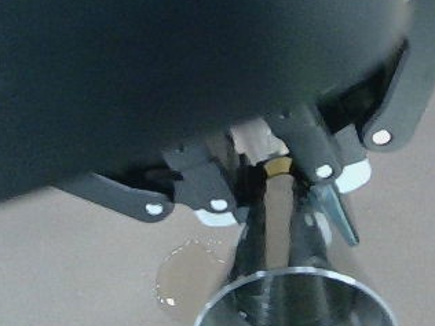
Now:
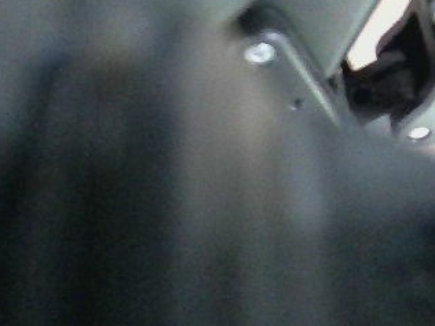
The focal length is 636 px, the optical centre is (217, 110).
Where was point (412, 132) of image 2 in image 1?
[375, 136]
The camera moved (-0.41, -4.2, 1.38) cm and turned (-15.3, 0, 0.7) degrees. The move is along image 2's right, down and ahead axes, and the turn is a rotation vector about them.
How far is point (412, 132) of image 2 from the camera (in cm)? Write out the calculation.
Match in image 1: (375, 136)
Lens distortion: small
Without the rotation = (375, 136) rotated by (15.3, 0, -0.7) degrees = (378, -38)
Parallax in y = -38 − 132 = -170 px
Pixels from centre = -38 − 110 = -148 px
Depth = (focal length × move down − pixels from centre × move ahead) ÷ parallax = (636 × (-4.2) − (-148) × 1.38) ÷ (-170) = (-2671.2 − (-204.24)) ÷ (-170) = -2466.96 ÷ (-170) = 14.5 cm
